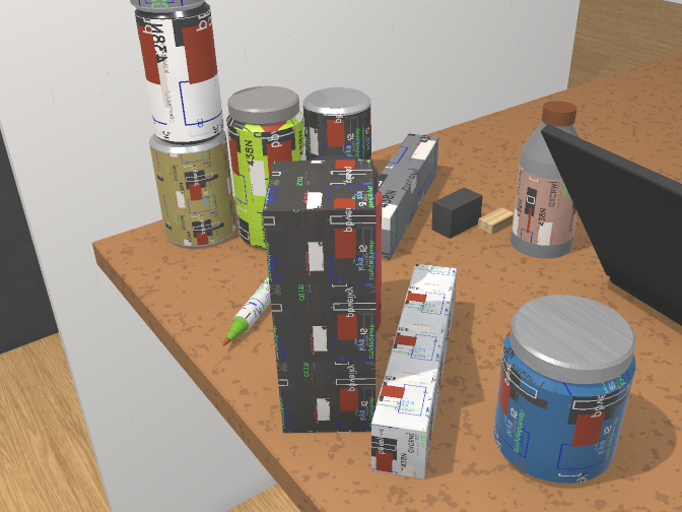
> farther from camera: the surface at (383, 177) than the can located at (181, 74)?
yes
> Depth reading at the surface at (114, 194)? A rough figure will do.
The depth is 104 cm.
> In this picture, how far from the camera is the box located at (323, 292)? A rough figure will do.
The box located at (323, 292) sits about 46 cm away.
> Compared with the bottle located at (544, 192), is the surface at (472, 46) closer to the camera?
no
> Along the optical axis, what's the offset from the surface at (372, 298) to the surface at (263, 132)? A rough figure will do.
by 20 cm
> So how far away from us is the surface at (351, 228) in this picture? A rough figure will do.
Roughly 43 cm from the viewpoint.
